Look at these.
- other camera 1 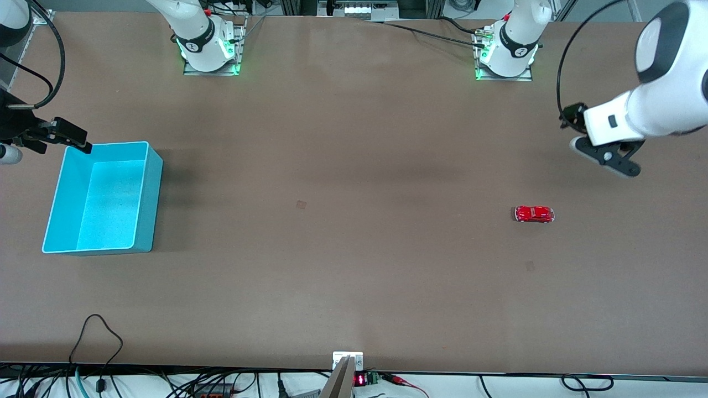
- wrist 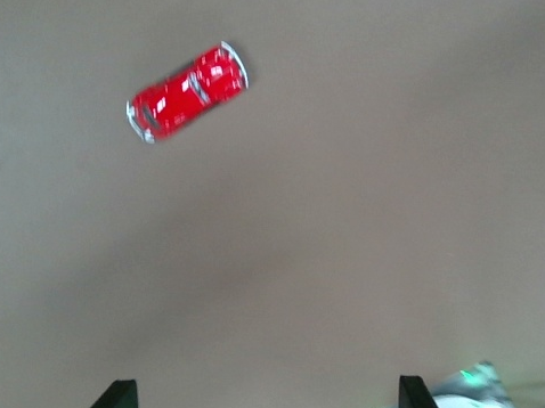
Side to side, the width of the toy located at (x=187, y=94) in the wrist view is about 4.1cm.
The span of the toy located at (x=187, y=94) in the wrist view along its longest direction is 12.2cm.
